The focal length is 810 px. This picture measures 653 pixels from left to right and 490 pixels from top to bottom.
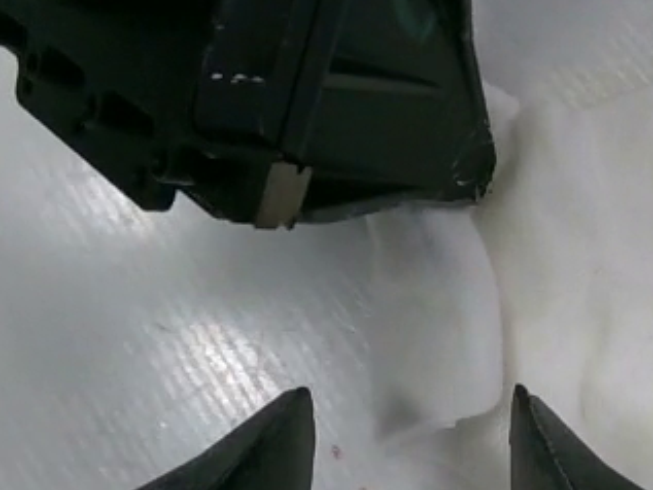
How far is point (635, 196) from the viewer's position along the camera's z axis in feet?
0.635

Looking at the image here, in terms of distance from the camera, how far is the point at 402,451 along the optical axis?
19.6 cm

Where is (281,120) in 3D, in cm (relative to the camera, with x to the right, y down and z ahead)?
(-0.6, -1.6, 10.9)

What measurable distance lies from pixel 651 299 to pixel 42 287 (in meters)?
0.158

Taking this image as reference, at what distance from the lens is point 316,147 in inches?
5.53

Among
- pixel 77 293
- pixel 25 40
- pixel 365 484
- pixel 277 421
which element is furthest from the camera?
pixel 77 293

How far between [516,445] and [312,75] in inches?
2.75

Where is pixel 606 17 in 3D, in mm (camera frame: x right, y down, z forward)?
(71, -58, 204)

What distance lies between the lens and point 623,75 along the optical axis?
0.656 feet

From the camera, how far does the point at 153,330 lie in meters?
0.216

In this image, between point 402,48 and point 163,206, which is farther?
point 402,48

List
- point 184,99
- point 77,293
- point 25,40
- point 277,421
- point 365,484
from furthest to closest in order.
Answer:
point 77,293
point 365,484
point 25,40
point 277,421
point 184,99

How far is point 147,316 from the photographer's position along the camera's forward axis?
0.713 ft

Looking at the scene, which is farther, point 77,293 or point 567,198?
point 77,293

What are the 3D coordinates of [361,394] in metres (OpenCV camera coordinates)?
(0.009, 0.037, 0.201)

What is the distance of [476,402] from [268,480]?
89mm

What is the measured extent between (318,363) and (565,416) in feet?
0.206

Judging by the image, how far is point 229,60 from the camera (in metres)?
0.100

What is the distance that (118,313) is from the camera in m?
0.219

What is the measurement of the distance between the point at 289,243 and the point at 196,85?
0.375 feet

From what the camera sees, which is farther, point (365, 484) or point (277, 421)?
point (365, 484)

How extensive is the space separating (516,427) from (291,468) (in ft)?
0.125

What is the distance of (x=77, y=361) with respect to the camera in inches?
8.65
